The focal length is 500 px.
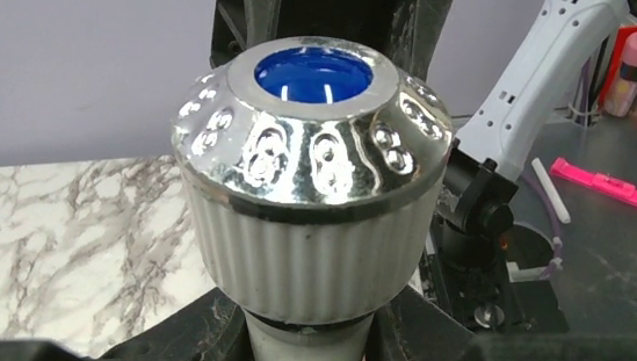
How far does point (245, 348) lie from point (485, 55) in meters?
0.780

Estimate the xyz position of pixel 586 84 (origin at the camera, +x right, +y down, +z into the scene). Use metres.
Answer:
(0.411, -0.147, 0.746)

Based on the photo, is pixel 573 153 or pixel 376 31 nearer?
pixel 376 31

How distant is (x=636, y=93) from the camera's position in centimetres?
73.7

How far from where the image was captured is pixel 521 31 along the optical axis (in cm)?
75.6

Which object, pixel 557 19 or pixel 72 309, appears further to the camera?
pixel 72 309

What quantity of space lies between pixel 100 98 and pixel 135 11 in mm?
159

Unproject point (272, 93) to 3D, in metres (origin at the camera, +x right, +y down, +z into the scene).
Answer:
(-0.006, -0.011, 0.063)

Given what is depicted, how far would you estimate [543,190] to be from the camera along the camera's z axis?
657mm

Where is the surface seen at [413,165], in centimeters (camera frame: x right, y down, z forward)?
(1.2, -0.2, 6.0)

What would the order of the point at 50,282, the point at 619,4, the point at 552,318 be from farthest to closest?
the point at 50,282, the point at 552,318, the point at 619,4

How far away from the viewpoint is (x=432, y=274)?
568 mm

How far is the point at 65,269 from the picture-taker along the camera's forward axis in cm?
63.4

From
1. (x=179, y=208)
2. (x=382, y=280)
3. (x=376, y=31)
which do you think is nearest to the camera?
(x=382, y=280)

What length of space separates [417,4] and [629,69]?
2.279ft

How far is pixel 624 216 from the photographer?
0.608 m

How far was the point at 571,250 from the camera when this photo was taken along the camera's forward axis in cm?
57.5

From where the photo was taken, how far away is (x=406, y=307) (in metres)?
0.094

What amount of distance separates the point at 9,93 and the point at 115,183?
0.726ft

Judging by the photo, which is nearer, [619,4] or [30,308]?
[619,4]

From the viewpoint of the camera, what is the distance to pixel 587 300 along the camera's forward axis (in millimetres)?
519

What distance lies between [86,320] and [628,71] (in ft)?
2.623

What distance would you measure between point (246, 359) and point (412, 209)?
0.048m
